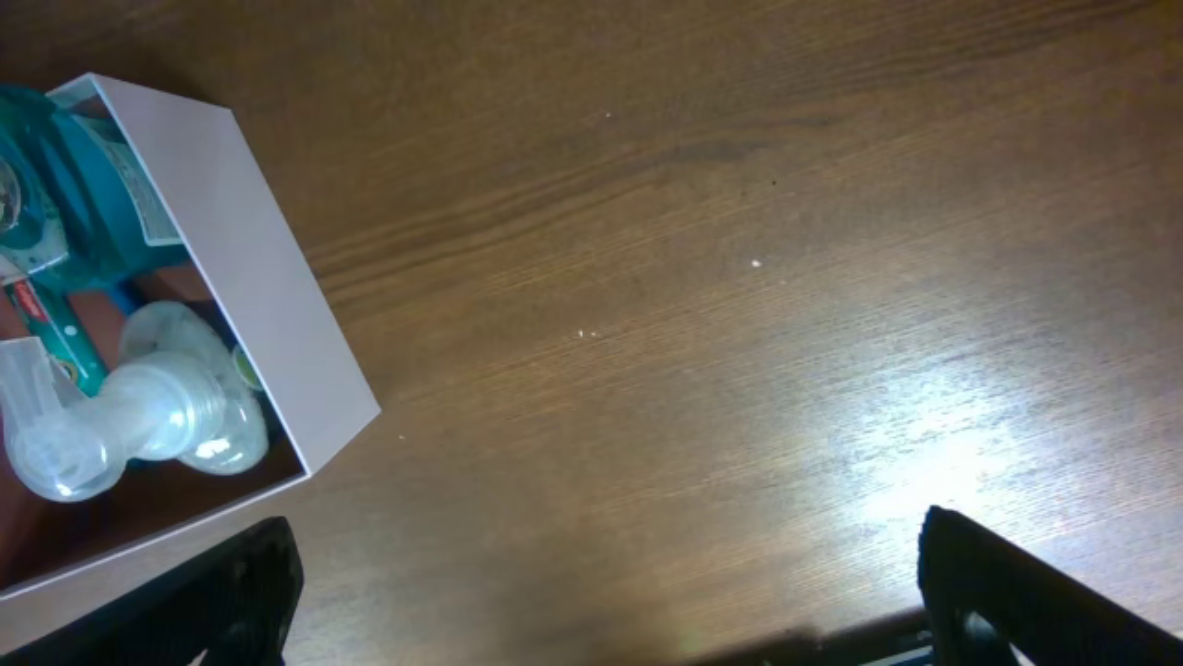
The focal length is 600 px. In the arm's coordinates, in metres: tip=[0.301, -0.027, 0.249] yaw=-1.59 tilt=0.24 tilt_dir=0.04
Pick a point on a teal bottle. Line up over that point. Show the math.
Teal bottle: pixel (87, 234)
Where the gripper would land: (595, 306)
Offset right in the picture ≈ -0.194 m
Offset up in the picture ≈ 0.044 m
Picture right, in the arm's axes = (cos(yaw), sin(yaw)) = (cos(-1.59), sin(-1.59)) = (-0.019, -1.000)
Picture up, in the arm's axes = (-sin(yaw), cos(yaw)) = (1.000, -0.019)
Move = offset right * picture right + offset up * picture up = -0.194 * (-0.019, -1.000) + 0.044 * (1.000, -0.019) = (0.048, 0.193) m
New position = tip + move = (0.301, -0.027) + (0.048, 0.193) = (0.349, 0.166) m
Distance to move = sqrt(0.048^2 + 0.193^2) = 0.199 m
Already lined up (within 0.02 m)? 0.199 >= 0.02, so no
